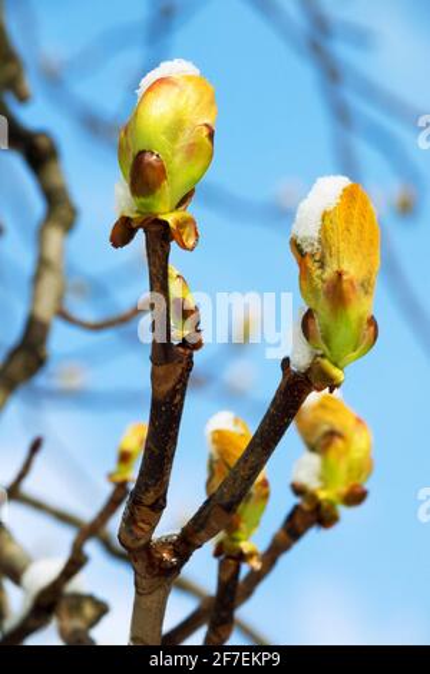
What distance is the brown branch near 156,452 from the camera at?
A. 304 mm B. 207 mm
=> A
What distance is the small side bud near 331,456 from the camera at?
A. 412 mm B. 271 mm
=> A
length the small side bud near 331,456 please
A. 21 mm B. 8 mm C. 13 mm D. 33 mm
=> D
